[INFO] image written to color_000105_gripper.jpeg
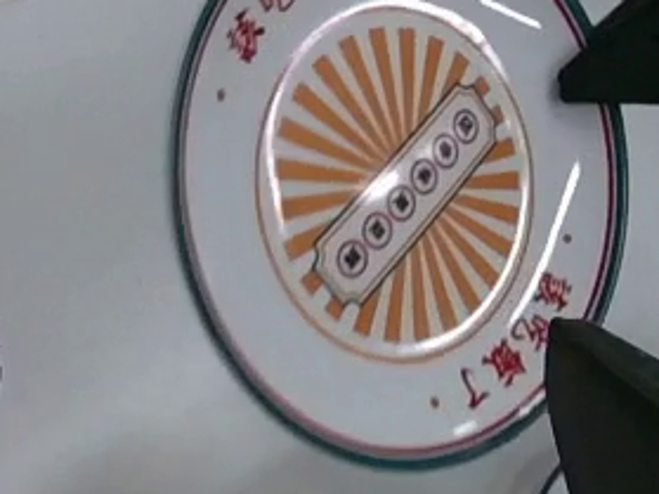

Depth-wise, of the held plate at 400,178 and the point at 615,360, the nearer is the point at 615,360.
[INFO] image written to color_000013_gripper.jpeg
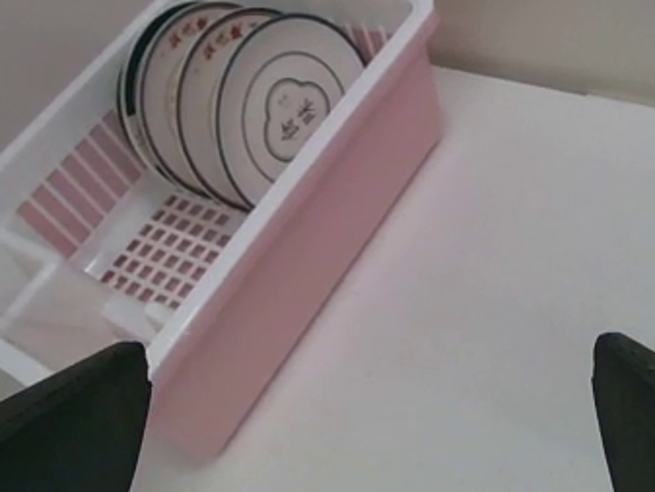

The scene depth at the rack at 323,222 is 60 cm.
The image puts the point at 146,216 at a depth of 80 cm.
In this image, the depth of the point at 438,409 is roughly 57 cm.
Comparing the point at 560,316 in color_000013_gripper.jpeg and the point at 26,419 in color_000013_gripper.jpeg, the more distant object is the point at 560,316 in color_000013_gripper.jpeg.
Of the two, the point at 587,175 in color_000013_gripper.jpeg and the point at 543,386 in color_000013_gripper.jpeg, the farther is the point at 587,175 in color_000013_gripper.jpeg.
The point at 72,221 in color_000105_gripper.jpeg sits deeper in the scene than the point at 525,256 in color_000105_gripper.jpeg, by 20 cm.
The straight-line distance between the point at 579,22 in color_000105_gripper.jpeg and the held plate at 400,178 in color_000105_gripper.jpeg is 9 cm.
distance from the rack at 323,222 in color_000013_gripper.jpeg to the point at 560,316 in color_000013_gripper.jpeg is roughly 20 cm
